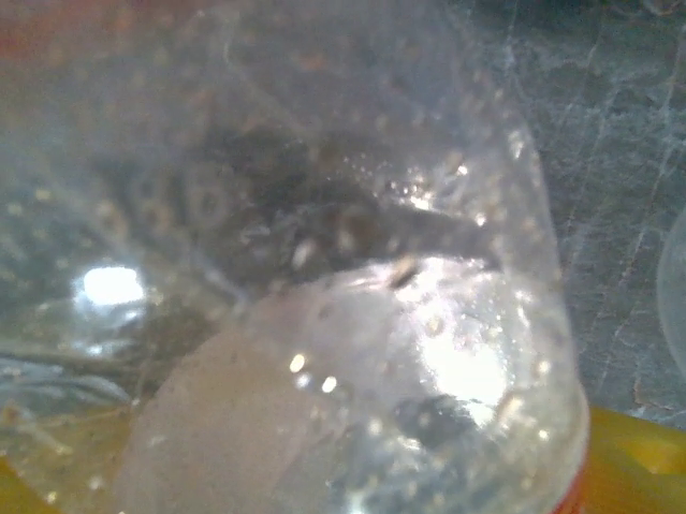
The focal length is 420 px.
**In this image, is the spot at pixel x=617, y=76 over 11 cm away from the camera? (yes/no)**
No.

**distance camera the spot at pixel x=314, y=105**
7.4 cm.

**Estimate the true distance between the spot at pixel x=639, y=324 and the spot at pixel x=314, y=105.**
9.3 cm.

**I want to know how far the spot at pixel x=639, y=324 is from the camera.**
10.1 cm.

